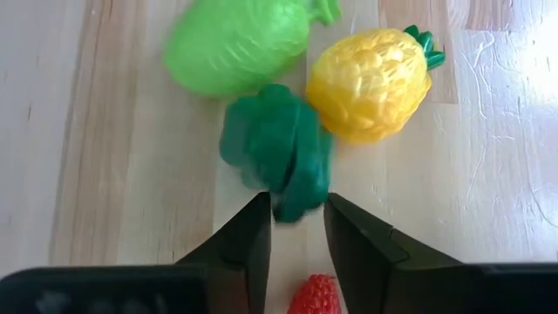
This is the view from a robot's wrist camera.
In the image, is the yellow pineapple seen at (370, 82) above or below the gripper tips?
above

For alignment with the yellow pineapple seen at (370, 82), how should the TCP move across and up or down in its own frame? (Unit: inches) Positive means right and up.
(1.1, 1.7)

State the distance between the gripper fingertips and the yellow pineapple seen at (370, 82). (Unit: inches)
2.2

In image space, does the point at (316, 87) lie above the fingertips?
yes

